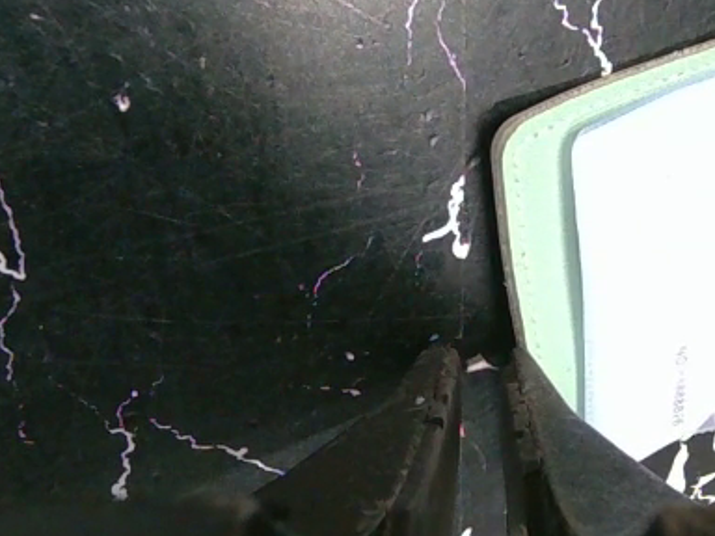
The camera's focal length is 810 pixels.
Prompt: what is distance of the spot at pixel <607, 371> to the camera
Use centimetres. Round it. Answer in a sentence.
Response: That's 16 centimeters.

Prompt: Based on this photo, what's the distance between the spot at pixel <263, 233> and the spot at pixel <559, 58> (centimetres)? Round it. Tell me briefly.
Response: About 5 centimeters apart.

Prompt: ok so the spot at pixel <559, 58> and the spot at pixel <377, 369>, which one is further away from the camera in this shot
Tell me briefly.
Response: The spot at pixel <377, 369>.

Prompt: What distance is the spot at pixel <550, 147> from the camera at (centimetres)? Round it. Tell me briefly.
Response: 13 centimeters or so.

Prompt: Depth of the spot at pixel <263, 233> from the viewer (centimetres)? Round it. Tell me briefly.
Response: Close to 12 centimeters.

